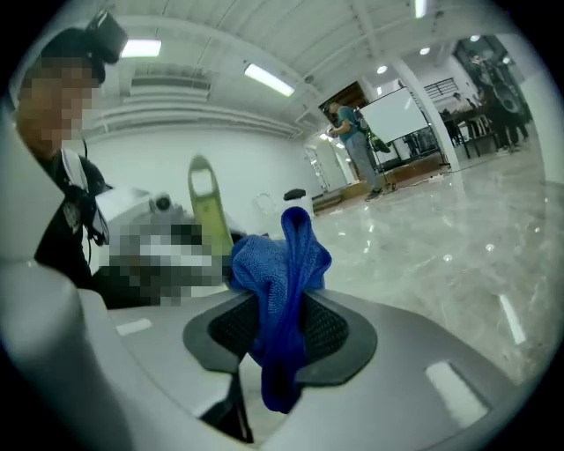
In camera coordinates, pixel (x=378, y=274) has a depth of 41.0 cm.
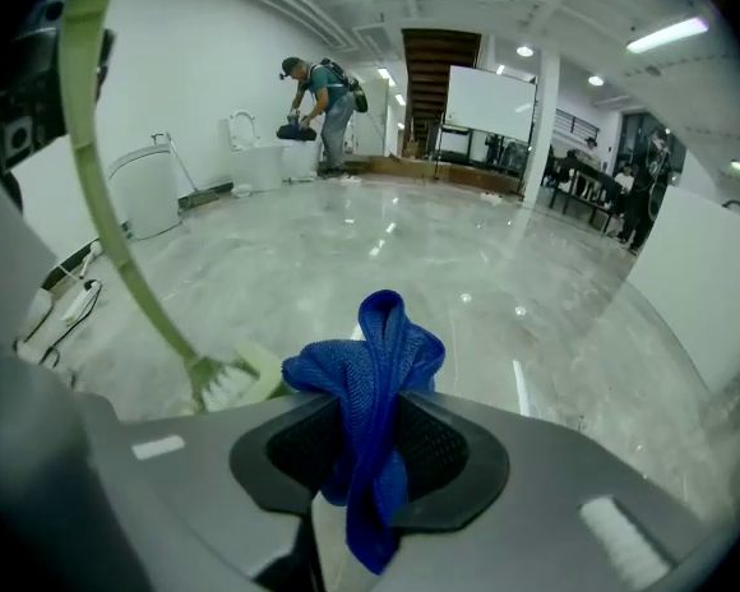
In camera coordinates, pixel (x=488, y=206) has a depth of 124.8 cm.
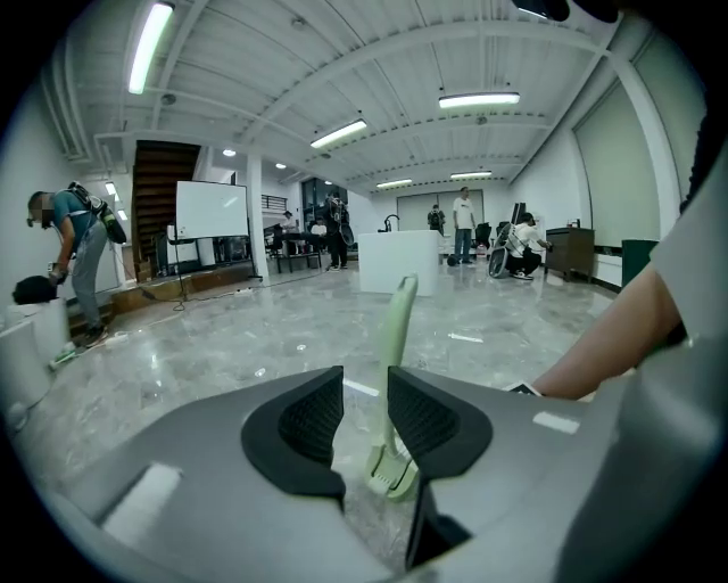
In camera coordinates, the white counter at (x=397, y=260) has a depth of 144.7 cm.
